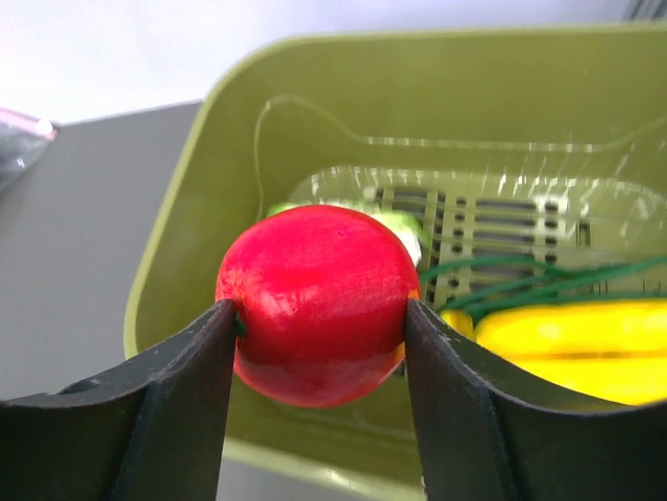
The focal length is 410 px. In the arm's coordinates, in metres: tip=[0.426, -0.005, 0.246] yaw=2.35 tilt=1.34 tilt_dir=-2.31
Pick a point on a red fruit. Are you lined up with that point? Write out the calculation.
Red fruit: at (312, 273)
Spot straight below the gripper: (323, 309)
Error right in the image: about 0.001 m
Error up in the image: about 0.004 m
Image right, in the arm's axes = (cos(yaw), sin(yaw)) = (cos(2.35), sin(2.35)) = (-0.703, 0.711)
Image up, in the arm's axes = (-sin(yaw), cos(yaw)) = (-0.711, -0.703)
Move = error right * image right + error up * image up = 0.001 * (-0.703, 0.711) + 0.004 * (-0.711, -0.703) = (-0.004, -0.002) m
New position = tip + move = (0.426, -0.005) + (-0.004, -0.002) = (0.422, -0.007) m
Distance to move = sqrt((-0.004)^2 + (-0.002)^2) = 0.004 m
Lined up (within 0.02 m)? 0.004 < 0.02, so yes
